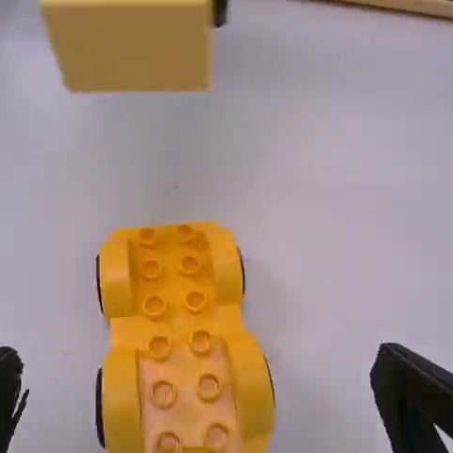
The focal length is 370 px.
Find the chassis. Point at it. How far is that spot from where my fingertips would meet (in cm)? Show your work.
Where the fingertips would meet: pixel (199, 366), depth ~ 9.5 cm
Chassis: pixel (176, 330), depth ~ 14.1 cm
Forward = object depth - fingertip depth = 14.1 - 9.5 = 4.6 cm
Right of the fingertips ~ -0.8 cm
Down from the fingertips ~ 0.3 cm
Distance = sqrt(forward**2 + right**2 + down**2) = sqrt(4.6**2 + (-0.8)**2 + 0.3**2) = 4.7 cm
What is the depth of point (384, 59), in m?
0.293
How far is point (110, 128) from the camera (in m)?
0.231
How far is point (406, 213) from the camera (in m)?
0.206
